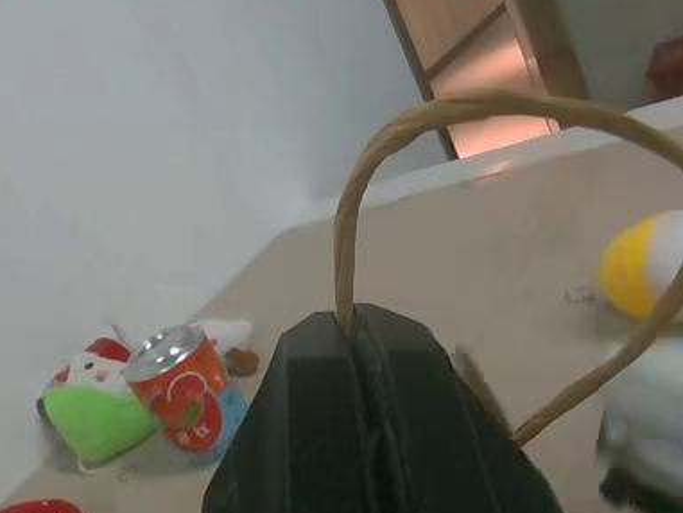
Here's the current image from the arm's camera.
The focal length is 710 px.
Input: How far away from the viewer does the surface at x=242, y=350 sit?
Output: 61 cm.
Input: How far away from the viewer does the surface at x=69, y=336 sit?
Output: 67 cm.
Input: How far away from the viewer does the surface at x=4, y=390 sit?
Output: 61 cm.
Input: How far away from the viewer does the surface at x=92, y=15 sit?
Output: 79 cm.
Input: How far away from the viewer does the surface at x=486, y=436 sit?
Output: 7 cm.
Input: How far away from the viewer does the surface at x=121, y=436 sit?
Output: 54 cm.
